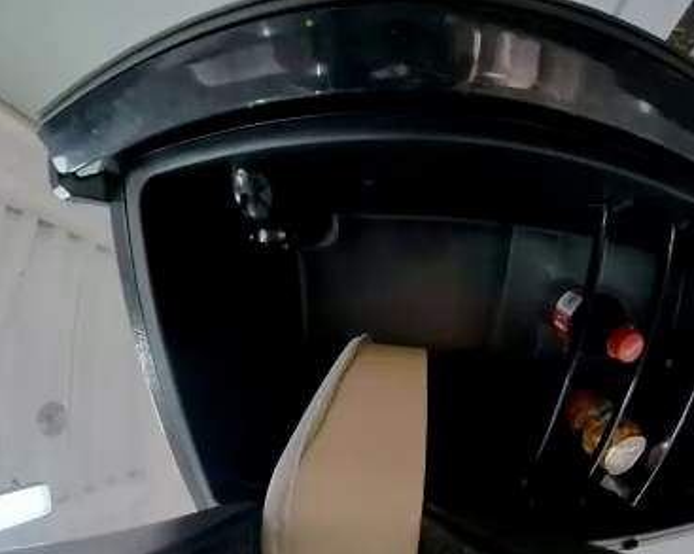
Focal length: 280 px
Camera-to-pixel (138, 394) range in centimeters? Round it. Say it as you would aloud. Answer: two hundred twelve centimetres
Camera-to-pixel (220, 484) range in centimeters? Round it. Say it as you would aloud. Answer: twenty-four centimetres
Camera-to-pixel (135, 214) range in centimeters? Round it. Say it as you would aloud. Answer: nineteen centimetres
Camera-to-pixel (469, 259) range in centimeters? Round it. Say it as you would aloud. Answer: forty-seven centimetres
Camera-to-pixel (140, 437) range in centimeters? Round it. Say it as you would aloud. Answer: one hundred ninety-eight centimetres
